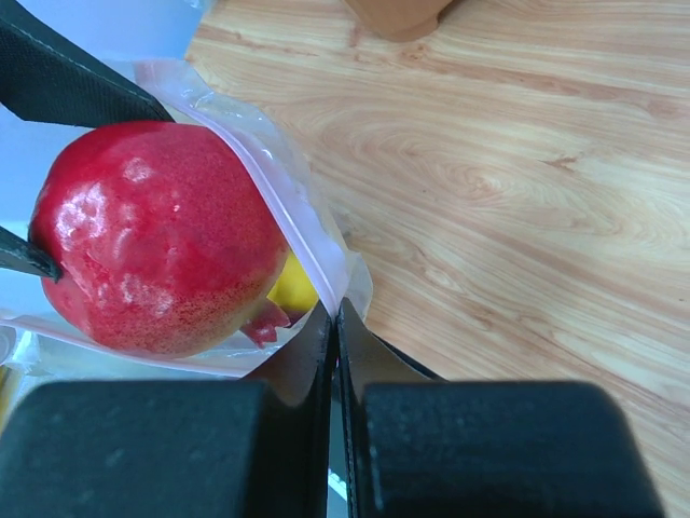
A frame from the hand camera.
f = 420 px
(1) For this image, is the camera closer to the surface at [118, 227] or not, when compared with the surface at [456, 147]? (yes/no)
Solution: Yes
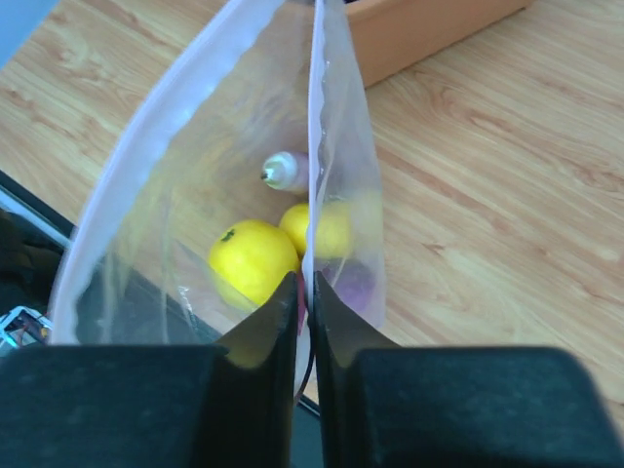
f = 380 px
(2) For this image, is the camera closer to the surface at [445, 234] or not, when compared with the surface at [179, 36]? (yes/no)
Solution: Yes
